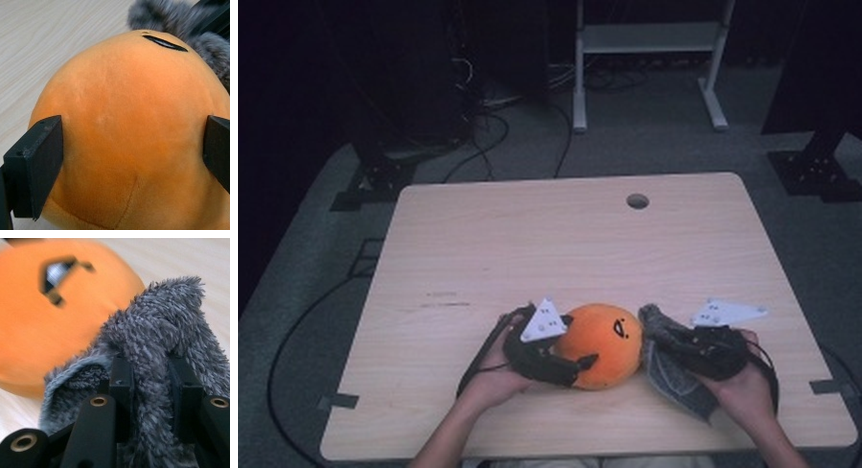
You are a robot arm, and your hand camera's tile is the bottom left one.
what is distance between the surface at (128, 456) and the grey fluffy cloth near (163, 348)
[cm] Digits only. 4.5
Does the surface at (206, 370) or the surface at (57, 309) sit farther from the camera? surface at (57, 309)
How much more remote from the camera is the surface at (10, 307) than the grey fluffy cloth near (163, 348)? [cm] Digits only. 4.0
